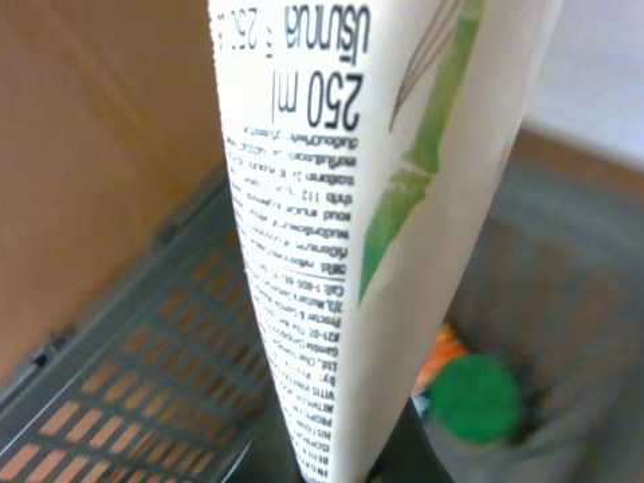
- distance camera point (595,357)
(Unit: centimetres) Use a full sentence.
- The range from the camera to point (595,357) is 44.0cm.
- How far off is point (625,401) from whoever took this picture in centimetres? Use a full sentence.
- From where the picture was taken, point (625,401) is about 41.2cm away.
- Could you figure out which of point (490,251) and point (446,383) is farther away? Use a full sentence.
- Of the two, point (490,251) and point (446,383), the farther is point (490,251).
